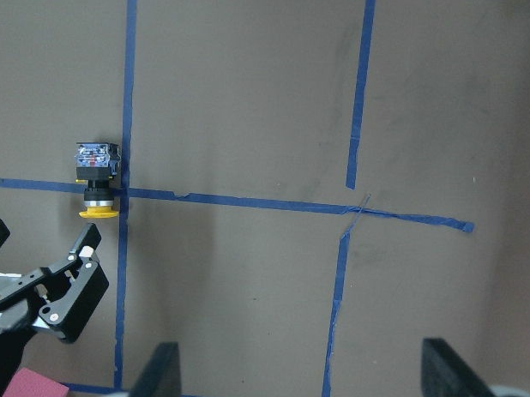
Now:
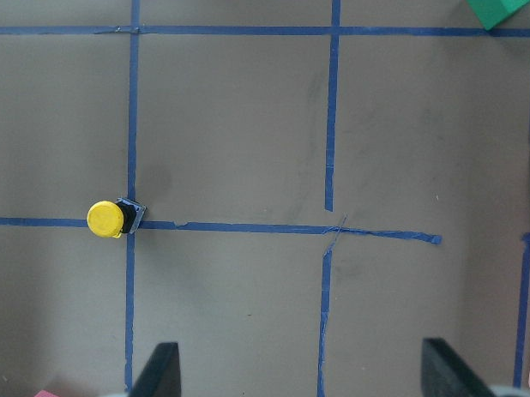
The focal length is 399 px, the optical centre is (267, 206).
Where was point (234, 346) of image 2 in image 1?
[235, 332]
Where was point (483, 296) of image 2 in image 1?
[513, 291]
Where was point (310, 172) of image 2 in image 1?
[332, 143]
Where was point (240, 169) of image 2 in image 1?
[252, 135]
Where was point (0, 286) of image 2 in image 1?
out of view
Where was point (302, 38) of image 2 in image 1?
out of view
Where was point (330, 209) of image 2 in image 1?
[352, 187]
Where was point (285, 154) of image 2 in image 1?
[304, 121]
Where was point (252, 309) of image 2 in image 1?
[257, 293]
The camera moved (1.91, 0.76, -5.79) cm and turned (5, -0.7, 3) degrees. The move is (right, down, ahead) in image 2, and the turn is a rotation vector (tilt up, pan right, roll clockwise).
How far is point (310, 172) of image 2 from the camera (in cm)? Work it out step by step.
Match in image 1: (332, 143)
Lens distortion: small
Corrected for the turn = (332, 143) rotated by (-5, 0.7, -3) degrees = (334, 175)
Shift in x = 334 - 310 = 24 px
Pixels from centre = 334 - 267 = 67 px
Depth = (focal length * move right - pixels from centre * move ahead) / shift = (399 * 1.91 - 67 * (-5.79)) / 24 = (762.09 - (-387.93)) / 24 = 1150.02 / 24 = 47.9 cm
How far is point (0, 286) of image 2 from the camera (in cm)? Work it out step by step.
Match in image 1: out of view, so can't triangulate
Depth by eye ≈ 50.3 cm
